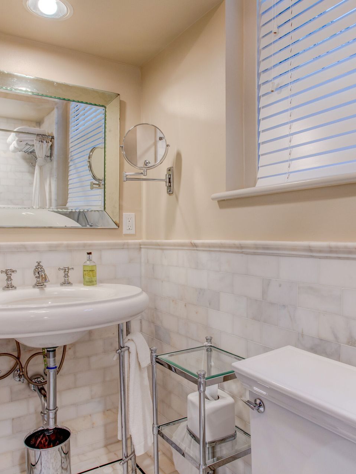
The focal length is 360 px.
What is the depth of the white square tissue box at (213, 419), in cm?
122.5
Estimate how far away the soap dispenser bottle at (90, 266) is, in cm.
173.2
